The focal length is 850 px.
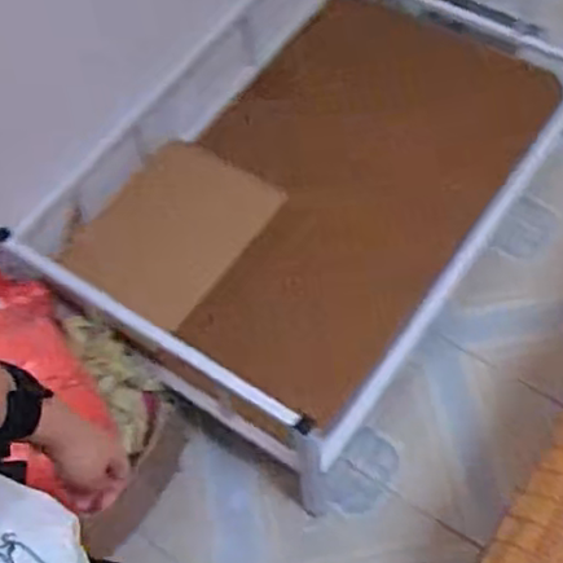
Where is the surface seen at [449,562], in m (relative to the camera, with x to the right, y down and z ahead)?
(0.270, 0.450, 1.351)

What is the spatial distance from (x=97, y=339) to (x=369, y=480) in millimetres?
506

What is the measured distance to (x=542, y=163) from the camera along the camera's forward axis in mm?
1564

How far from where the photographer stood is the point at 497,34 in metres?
1.592

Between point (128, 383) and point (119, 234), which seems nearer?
point (128, 383)

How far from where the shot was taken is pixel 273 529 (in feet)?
4.539

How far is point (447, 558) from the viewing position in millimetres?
1352

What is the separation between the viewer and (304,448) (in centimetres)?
126.8

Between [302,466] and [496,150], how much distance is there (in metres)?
0.688

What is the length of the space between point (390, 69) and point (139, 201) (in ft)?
1.809

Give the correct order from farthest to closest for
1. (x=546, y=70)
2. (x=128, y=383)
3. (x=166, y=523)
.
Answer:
(x=546, y=70) > (x=166, y=523) > (x=128, y=383)

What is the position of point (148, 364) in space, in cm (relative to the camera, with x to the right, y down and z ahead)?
(-20.2, 12.6, 128.9)

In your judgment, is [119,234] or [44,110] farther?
[119,234]

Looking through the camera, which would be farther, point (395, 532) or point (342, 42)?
point (342, 42)

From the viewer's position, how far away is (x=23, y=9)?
0.746m

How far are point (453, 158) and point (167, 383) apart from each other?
68.8cm

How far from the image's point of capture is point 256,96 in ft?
5.432

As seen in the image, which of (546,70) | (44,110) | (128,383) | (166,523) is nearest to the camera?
(44,110)

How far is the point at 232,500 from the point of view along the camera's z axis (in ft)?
4.593

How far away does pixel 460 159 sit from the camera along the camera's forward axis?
1583 mm

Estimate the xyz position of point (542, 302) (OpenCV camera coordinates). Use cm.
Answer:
(47.1, 3.8, 153.3)

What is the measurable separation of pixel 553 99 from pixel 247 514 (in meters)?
0.915

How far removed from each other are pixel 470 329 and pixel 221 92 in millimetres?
628
